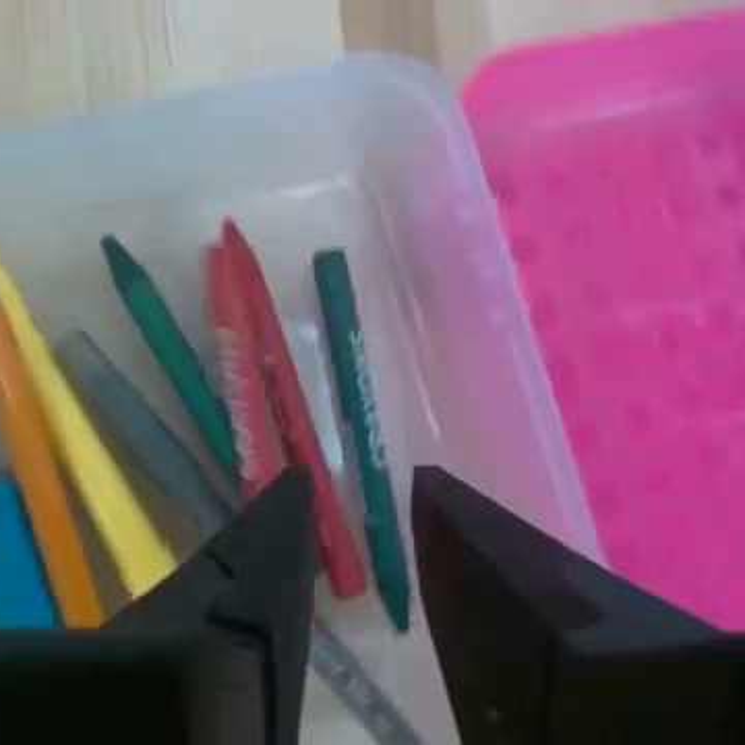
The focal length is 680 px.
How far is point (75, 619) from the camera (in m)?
0.14
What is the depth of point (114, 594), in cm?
14.1
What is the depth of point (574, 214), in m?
0.18
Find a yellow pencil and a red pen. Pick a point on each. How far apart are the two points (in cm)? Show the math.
Yellow pencil: pixel (143, 557), depth ≈ 13.8 cm
Red pen: pixel (342, 561), depth ≈ 15.0 cm
Offset in the image plane ≈ 4.2 cm
Depth offset = 15.0 - 13.8 = 1.2 cm
Total distance = √(offset in the image plane² + depth offset²) = √(4.2² + 1.2²) = 4.4 cm
